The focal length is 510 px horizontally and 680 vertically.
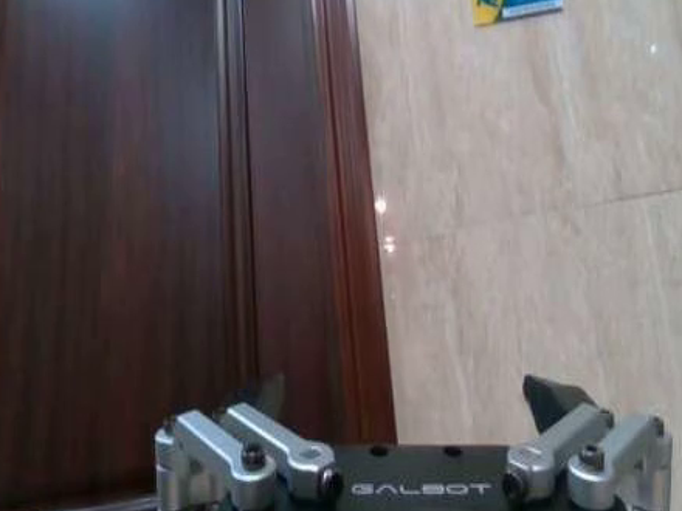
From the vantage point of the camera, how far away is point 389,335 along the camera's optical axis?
61.2 centimetres

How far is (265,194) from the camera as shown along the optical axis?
0.762 meters

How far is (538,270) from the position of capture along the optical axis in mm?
604

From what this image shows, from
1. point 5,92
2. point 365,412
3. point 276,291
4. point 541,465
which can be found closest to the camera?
point 541,465

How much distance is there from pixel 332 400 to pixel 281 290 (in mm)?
138

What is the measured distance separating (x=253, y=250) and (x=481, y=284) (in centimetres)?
33.1

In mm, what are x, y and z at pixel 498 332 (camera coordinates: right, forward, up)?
(189, 596, -68)

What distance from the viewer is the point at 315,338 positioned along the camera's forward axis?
0.712 metres

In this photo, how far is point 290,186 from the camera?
75.7cm

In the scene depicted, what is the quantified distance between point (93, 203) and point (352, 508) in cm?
78.2

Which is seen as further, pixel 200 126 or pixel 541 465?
pixel 200 126

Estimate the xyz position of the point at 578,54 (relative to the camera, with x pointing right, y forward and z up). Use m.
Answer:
(0.321, 0.650, 0.203)

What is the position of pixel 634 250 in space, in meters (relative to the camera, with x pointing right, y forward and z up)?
(0.362, 0.595, 0.005)

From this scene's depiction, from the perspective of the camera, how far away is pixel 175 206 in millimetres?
784

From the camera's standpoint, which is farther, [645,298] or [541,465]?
[645,298]

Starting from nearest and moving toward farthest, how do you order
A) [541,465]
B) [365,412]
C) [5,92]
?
[541,465] → [365,412] → [5,92]

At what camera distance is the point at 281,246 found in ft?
2.437

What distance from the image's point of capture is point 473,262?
24.23 inches

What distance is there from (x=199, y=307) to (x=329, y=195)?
0.245 metres

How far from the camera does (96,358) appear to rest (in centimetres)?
75.6

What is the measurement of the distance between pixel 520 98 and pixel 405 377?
31.2 centimetres

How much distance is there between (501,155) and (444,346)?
200 mm

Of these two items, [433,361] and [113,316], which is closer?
[433,361]
